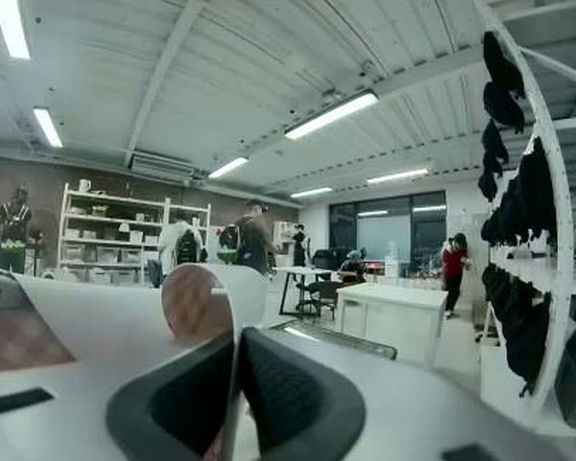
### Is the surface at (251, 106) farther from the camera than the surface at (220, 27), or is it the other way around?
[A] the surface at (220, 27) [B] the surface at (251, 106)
[B] the surface at (251, 106)

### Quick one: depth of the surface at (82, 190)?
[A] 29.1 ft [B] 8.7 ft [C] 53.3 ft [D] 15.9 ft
[B] 8.7 ft

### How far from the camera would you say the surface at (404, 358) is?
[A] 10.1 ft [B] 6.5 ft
[B] 6.5 ft

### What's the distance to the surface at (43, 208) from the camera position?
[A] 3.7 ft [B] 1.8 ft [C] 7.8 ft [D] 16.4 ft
[C] 7.8 ft

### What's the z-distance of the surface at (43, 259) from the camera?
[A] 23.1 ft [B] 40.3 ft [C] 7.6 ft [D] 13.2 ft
[C] 7.6 ft

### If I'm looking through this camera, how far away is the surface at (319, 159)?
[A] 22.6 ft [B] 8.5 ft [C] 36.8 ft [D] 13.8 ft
[D] 13.8 ft

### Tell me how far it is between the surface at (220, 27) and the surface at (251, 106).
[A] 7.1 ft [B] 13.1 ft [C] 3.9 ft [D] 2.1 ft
[C] 3.9 ft

